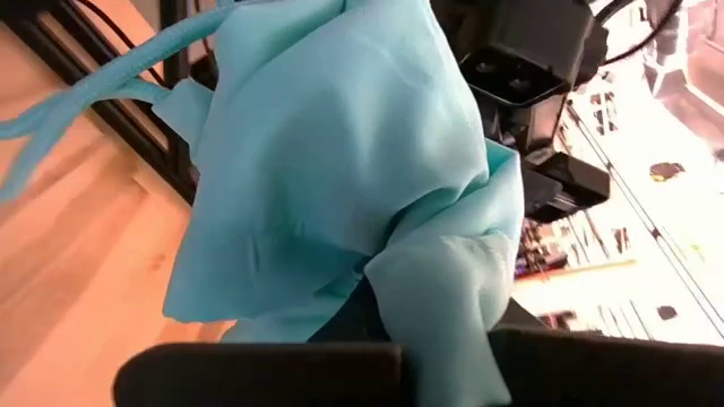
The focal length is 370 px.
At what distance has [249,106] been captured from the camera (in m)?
0.100

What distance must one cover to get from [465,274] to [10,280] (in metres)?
0.402

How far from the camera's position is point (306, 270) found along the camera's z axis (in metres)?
0.114

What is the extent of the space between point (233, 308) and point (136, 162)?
418 mm

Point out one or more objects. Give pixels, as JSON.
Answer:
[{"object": "strip", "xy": [78, 96]}]

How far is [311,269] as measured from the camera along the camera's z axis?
114 mm

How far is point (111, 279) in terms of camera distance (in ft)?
1.247

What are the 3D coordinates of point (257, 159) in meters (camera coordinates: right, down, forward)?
(-0.031, -0.013, 0.102)

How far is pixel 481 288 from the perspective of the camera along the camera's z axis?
0.239ft

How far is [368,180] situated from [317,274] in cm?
3.5

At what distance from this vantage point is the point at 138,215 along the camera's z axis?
43.0 centimetres

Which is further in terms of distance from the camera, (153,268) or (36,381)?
(153,268)

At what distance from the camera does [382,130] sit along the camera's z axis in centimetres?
9.8

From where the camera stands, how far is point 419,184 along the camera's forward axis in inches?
3.86

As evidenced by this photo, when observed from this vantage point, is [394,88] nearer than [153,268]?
Yes

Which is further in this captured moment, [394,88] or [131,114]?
[131,114]

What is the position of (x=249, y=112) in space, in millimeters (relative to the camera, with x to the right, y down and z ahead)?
(-32, -25, 100)

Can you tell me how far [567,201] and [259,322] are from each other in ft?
0.587
